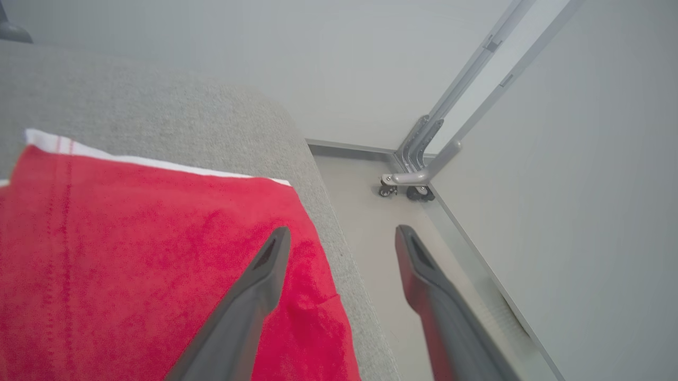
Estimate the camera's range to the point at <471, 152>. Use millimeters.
761 mm
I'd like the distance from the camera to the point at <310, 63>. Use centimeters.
60.3 cm
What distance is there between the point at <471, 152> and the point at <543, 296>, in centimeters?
41.5 cm
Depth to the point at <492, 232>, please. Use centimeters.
69.4 cm
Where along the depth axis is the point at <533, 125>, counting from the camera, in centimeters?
60.6 cm
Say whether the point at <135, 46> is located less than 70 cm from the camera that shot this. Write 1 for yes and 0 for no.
1
